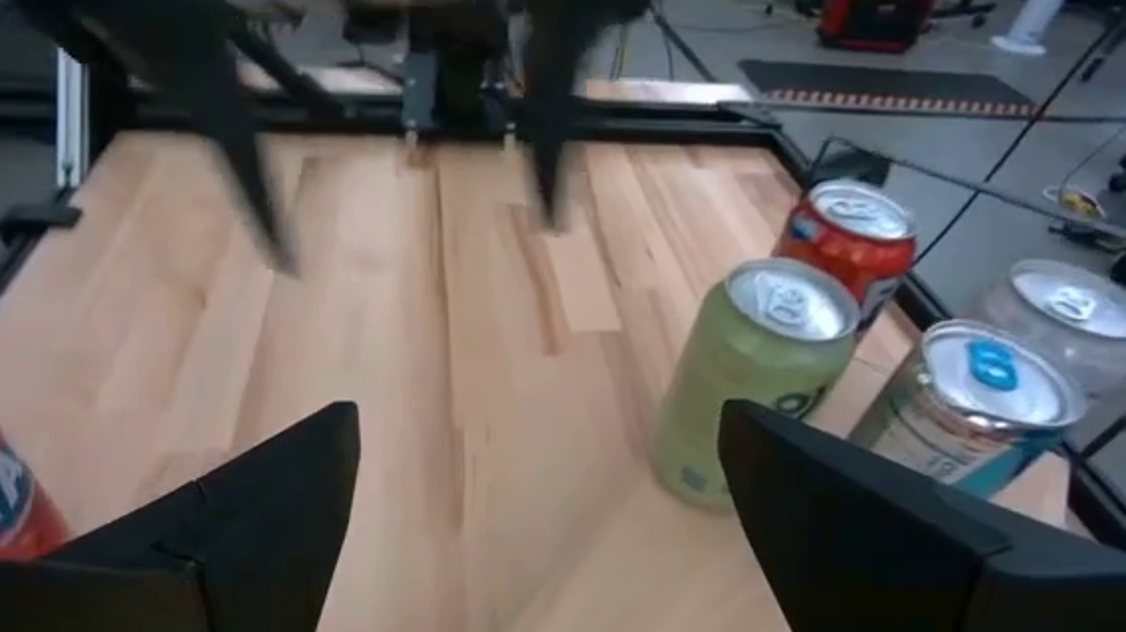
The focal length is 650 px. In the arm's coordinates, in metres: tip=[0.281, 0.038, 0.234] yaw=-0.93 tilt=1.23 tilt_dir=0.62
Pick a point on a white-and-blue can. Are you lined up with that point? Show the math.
White-and-blue can: at (978, 405)
Spot straight below the gripper: below the picture
Gap right in the picture ~ 0.166 m
Gap up in the picture ~ 0.080 m
Picture right, in the arm's axes = (cos(yaw), sin(yaw)) = (cos(-0.93), sin(-0.93)) = (0.598, -0.802)
Picture up, in the arm's axes = (-sin(yaw), cos(yaw)) = (0.802, 0.598)
Move = gap right * picture right + gap up * picture up = 0.166 * (0.598, -0.802) + 0.080 * (0.802, 0.598) = (0.163, -0.085) m
New position = tip + move = (0.281, 0.038) + (0.163, -0.085) = (0.444, -0.047) m
Length of the move = sqrt(0.163**2 + (-0.085)**2) = 0.184 m
Lined up (within 0.02 m)? 0.184 >= 0.02, so no
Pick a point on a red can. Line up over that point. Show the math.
Red can: at (851, 228)
Spot straight below the gripper: below the picture
Gap right in the picture ~ 0.177 m
Gap up in the picture ~ 0.206 m
Picture right, in the arm's axes = (cos(yaw), sin(yaw)) = (cos(-0.93), sin(-0.93)) = (0.598, -0.802)
Picture up, in the arm's axes = (-sin(yaw), cos(yaw)) = (0.802, 0.598)
Move = gap right * picture right + gap up * picture up = 0.177 * (0.598, -0.802) + 0.206 * (0.802, 0.598) = (0.271, -0.019) m
New position = tip + move = (0.281, 0.038) + (0.271, -0.019) = (0.552, 0.019) m
Length of the move = sqrt(0.271**2 + (-0.019)**2) = 0.272 m
Lined up before moving (within 0.02 m)? 0.272 >= 0.02, so no
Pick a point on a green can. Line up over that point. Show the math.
Green can: at (772, 341)
Spot straight below the gripper: below the picture
Gap right in the picture ~ 0.111 m
Gap up in the picture ~ 0.123 m
Picture right, in the arm's axes = (cos(yaw), sin(yaw)) = (cos(-0.93), sin(-0.93)) = (0.598, -0.802)
Picture up, in the arm's axes = (-sin(yaw), cos(yaw)) = (0.802, 0.598)
Move = gap right * picture right + gap up * picture up = 0.111 * (0.598, -0.802) + 0.123 * (0.802, 0.598) = (0.165, -0.015) m
New position = tip + move = (0.281, 0.038) + (0.165, -0.015) = (0.446, 0.023) m
Length of the move = sqrt(0.165**2 + (-0.015)**2) = 0.166 m
Lined up before moving (within 0.02 m)? 0.166 >= 0.02, so no
